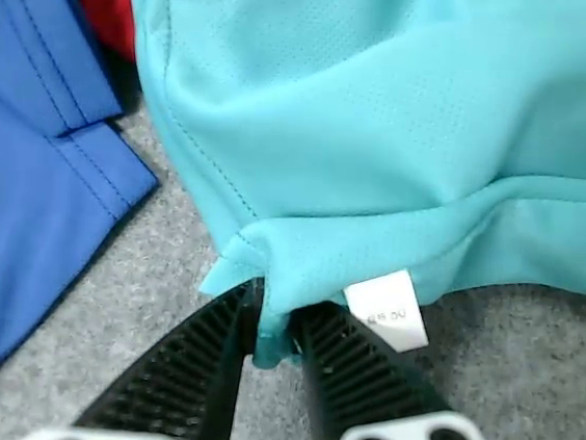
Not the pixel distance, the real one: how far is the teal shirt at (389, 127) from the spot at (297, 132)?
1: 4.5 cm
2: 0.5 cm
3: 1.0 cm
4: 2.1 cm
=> 4
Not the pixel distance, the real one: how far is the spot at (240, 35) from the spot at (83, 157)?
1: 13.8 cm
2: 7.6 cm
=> 2
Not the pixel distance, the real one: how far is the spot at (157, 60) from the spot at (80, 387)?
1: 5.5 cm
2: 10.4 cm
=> 2
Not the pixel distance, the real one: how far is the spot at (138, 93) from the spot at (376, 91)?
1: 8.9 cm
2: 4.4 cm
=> 1
